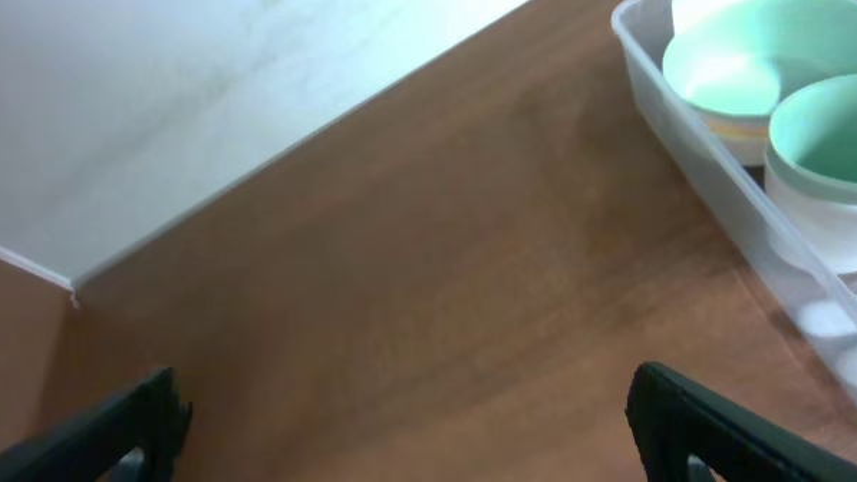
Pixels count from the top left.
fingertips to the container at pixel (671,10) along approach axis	32.1 cm
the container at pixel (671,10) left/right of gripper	right
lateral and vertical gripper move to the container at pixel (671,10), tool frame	right 19.8 cm, then up 6.4 cm
